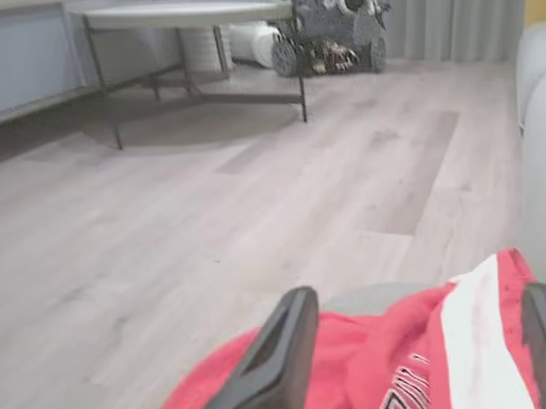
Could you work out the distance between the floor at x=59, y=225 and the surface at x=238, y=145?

The 3D distance between the floor at x=59, y=225 and the surface at x=238, y=145 comes to 0.73 m.

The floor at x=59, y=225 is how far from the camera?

The floor at x=59, y=225 lies at roughly 1.56 m from the camera.

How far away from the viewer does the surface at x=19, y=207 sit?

The estimated depth of the surface at x=19, y=207 from the camera is 1.72 m.

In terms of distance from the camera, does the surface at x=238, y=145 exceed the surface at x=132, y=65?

no

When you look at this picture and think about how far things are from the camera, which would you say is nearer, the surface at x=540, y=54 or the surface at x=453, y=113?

Of the surface at x=540, y=54 and the surface at x=453, y=113, the lower depth value goes to the surface at x=540, y=54.

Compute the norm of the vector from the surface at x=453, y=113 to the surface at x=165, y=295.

The estimated distance from the surface at x=165, y=295 to the surface at x=453, y=113 is 1.65 m.

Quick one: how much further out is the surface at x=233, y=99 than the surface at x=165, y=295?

The front-to-back separation from the surface at x=165, y=295 back to the surface at x=233, y=99 is 1.24 m.

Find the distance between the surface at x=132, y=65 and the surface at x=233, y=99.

A string stretched from the surface at x=132, y=65 to the surface at x=233, y=99 would measure 0.55 m.

